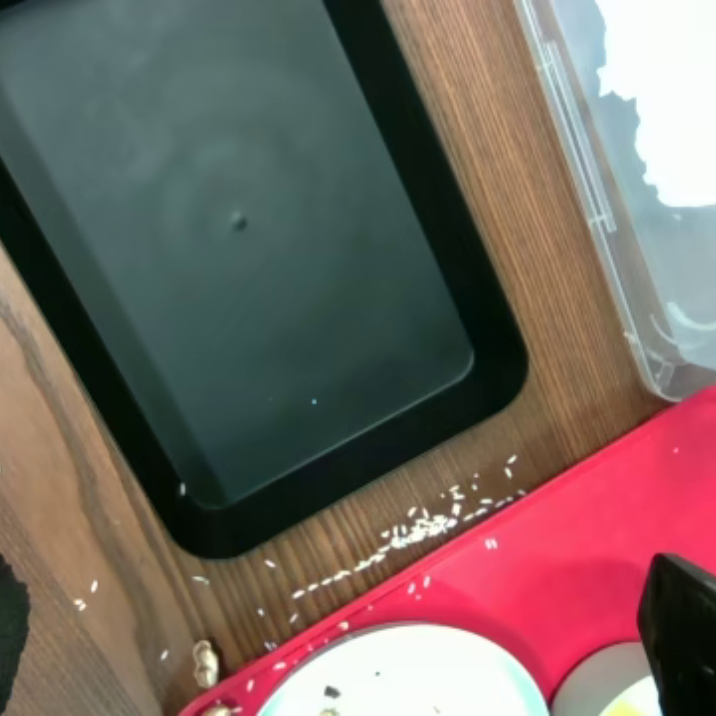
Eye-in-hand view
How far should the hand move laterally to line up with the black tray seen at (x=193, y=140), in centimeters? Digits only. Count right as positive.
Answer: -7
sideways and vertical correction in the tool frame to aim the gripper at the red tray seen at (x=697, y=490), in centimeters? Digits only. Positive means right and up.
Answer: [22, -17]
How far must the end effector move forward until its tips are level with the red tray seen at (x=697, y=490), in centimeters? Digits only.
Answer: 24
